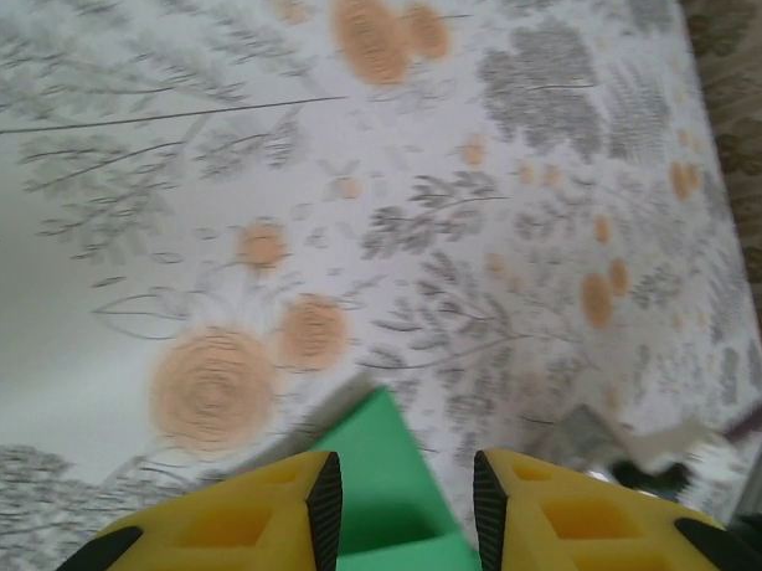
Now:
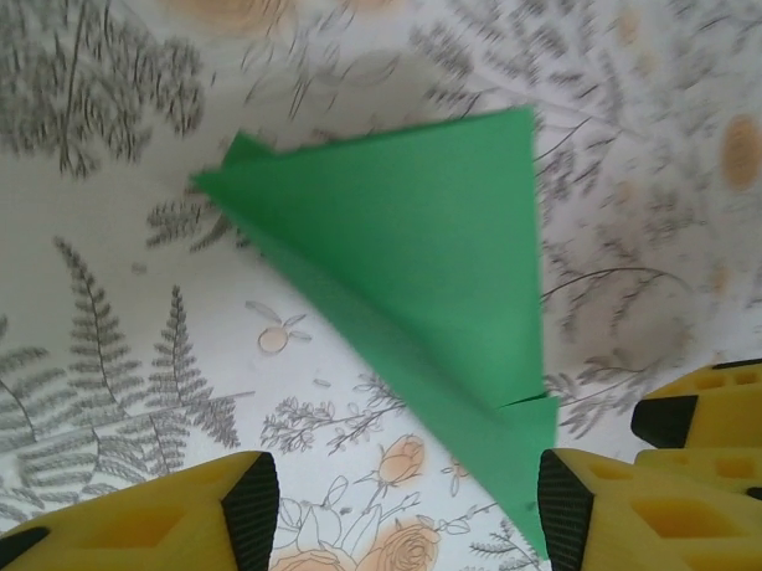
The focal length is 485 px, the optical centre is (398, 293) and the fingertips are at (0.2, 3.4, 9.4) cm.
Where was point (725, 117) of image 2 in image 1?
[577, 284]
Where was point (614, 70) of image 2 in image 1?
[496, 302]
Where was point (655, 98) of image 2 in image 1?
[528, 302]
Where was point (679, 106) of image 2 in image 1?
[545, 296]
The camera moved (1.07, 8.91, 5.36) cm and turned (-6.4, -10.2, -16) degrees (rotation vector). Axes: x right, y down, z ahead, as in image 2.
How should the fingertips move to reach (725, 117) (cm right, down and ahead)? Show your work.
In image 1: (577, 284)
Lens distortion: small
Corrected for the turn = (577, 284) rotated by (6.4, 10.2, 16) degrees = (686, 294)
Shift in y = 294 - 117 = 177 px
Pixels from centre = 294 - 293 = 1 px
Depth = (focal length * move down - pixels from centre * move ahead) / shift = (485 * 8.91 - 1 * 5.36) / 177 = (4321.35 - 5.36) / 177 = 4315.99 / 177 = 24.4 cm
Right of the camera ~ 16.7 cm
Down from the camera ~ -9.0 cm
Offset = (right, down, depth) - fingertips = (16.7, -9.0, 24.4) - (0.2, 3.4, 9.4) = (16.5, -12.4, 15.0) cm
Is that point where the fingertips would close? no
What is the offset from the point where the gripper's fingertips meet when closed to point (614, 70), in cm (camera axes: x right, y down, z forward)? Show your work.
In image 1: (496, 302)
Lens distortion: small
Corrected for the turn = (496, 302) rotated by (6.4, 10.2, 16) degrees = (590, 288)
Shift in y = 288 - 70 = 218 px
Pixels from centre = 288 - 293 = -5 px
Depth = (focal length * move down - pixels from centre * move ahead) / shift = (485 * 8.91 - (-5) * 5.36) / 218 = (4321.35 - (-26.8)) / 218 = 4348.15 / 218 = 19.9 cm
Right of the camera = (x - centre x) * depth / focal length = (614 - 398) * 19.9 / 485 = 8.9 cm
Down from the camera = (y - centre y) * depth / focal length = (70 - 293) * 19.9 / 485 = -9.1 cm
Offset = (right, down, depth) - fingertips = (8.9, -9.1, 19.9) - (0.2, 3.4, 9.4) = (8.7, -12.5, 10.5) cm
Is that point where the fingertips would close? no
